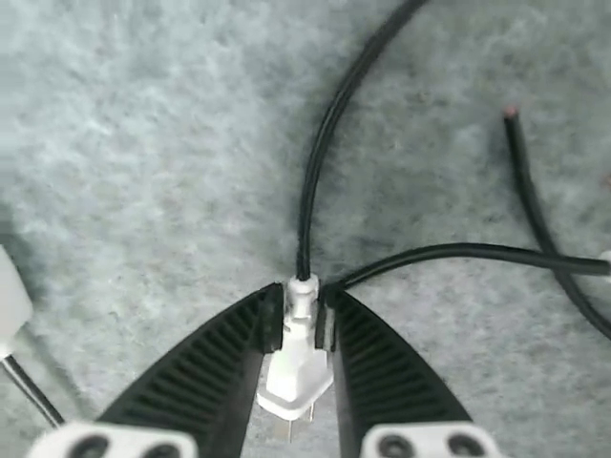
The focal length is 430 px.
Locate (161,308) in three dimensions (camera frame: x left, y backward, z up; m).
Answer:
(0.045, -0.140, -0.027)

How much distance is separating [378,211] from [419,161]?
1.7 centimetres

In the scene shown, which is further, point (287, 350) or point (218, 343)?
point (287, 350)

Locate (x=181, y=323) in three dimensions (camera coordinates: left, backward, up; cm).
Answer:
(3.9, -14.2, -3.3)

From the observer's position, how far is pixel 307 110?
0.11 meters

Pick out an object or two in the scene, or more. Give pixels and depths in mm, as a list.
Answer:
- plug (294,377): 132 mm

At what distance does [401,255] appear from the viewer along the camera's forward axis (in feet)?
0.42

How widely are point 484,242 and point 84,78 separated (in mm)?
116

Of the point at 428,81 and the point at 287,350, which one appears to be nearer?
the point at 428,81

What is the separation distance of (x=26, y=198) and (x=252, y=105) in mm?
72

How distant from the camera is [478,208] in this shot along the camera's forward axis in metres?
0.12

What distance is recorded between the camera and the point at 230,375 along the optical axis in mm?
92

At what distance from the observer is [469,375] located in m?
0.15

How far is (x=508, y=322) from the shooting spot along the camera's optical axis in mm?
136

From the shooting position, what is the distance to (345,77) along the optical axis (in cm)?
10.6

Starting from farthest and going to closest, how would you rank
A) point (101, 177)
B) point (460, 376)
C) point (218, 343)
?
point (460, 376) > point (101, 177) > point (218, 343)

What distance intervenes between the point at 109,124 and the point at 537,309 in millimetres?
135

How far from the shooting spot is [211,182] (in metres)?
0.12
